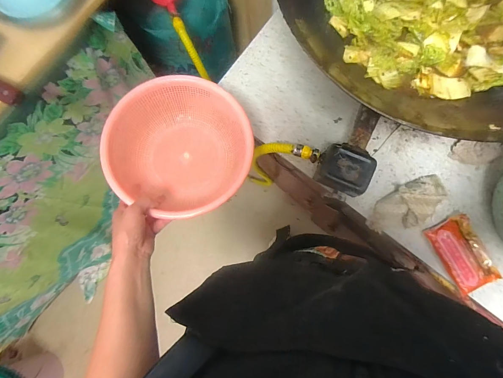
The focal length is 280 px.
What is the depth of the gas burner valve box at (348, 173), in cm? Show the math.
Opposite edges: (318, 157), (371, 178)
Actual span ≈ 11.0 cm
Span in pixels = √((371 − 318)² + (178 − 157)²) = 57 px
Depth = focal length × actual span ÷ span in pixels = 280 × 11.0 ÷ 57 = 54.0 cm
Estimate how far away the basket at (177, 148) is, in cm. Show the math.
Opposite edges: (99, 147), (254, 147)
Actual span ≈ 27.5 cm
Span in pixels = 254 − 99 = 155 px
Depth = focal length × actual span ÷ span in pixels = 280 × 27.5 ÷ 155 = 49.7 cm
